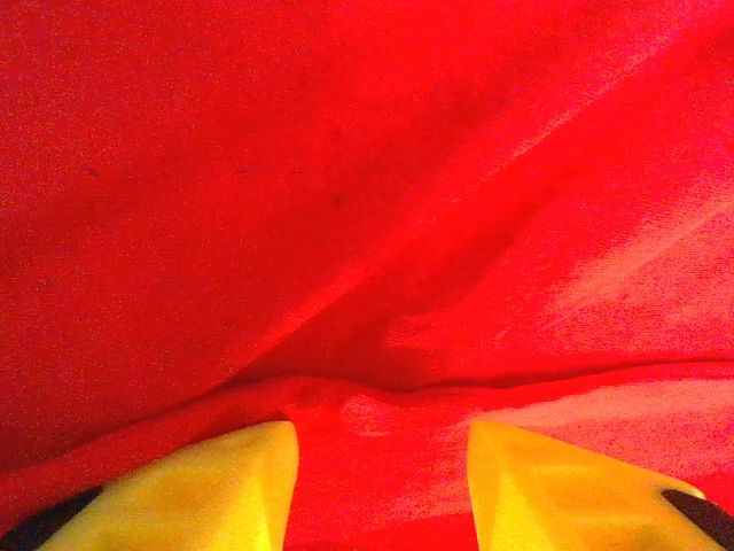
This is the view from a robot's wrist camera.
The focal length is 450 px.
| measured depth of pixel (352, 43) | 68 mm |
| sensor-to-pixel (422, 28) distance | 70 mm |
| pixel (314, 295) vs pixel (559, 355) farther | Pixel (559, 355) |
